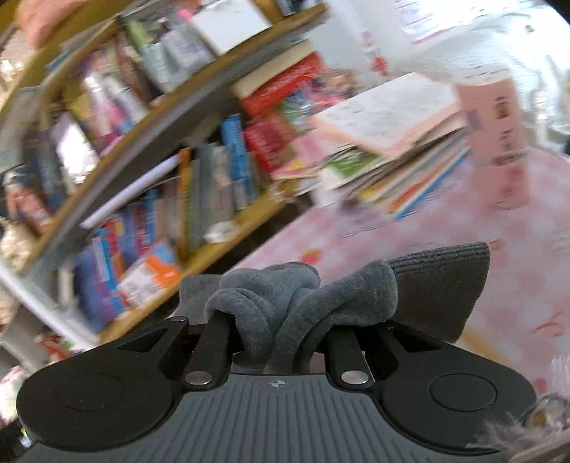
<question>What is the depth separation between the tablecloth @ <463, 221> and the point at <122, 213>, the farther of the two, in centimetres?</question>
<answer>by 23.8 cm</answer>
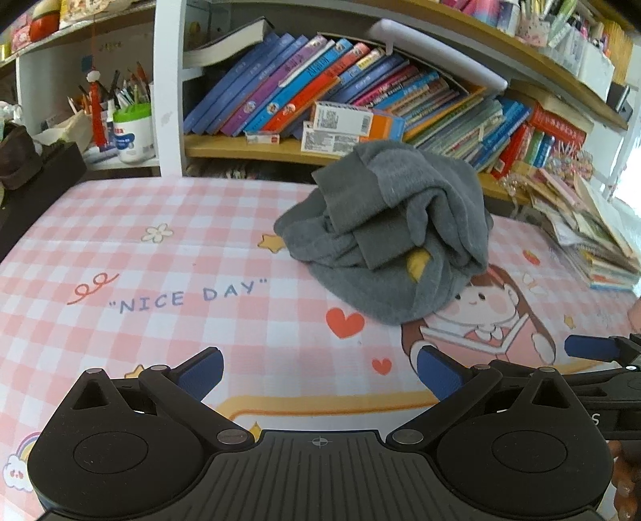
<question>What is the depth separation between the point at <117, 430> and the point at <547, 177>, the farther of the two, in centimetres?</question>
<answer>by 40.5 cm</answer>
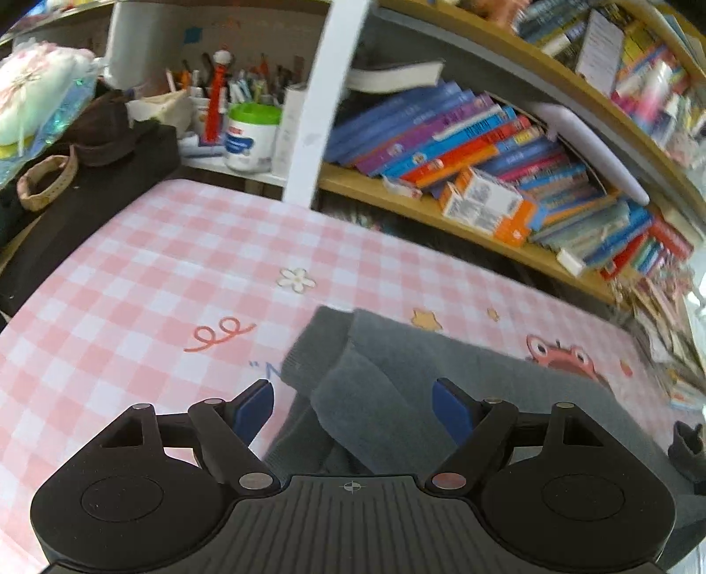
<question>What is the depth separation between the printed red crab @ <561, 353> and the bookshelf @ <486, 150>, the farther of the two, in centimetres?</question>
<answer>by 5.6 cm</answer>
